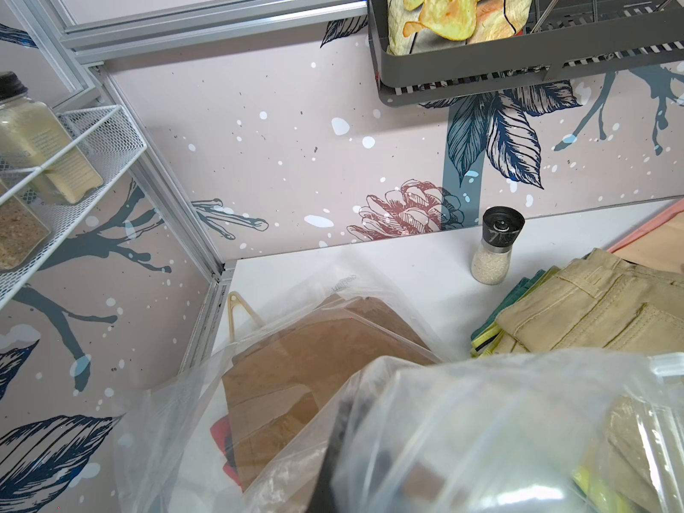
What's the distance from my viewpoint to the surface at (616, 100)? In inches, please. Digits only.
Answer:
20.1
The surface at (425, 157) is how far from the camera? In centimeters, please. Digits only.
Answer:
57.1
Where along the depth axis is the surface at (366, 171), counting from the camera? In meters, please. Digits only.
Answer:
0.586
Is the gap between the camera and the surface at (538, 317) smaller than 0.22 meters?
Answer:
no
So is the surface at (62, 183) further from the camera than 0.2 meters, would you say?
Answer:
yes
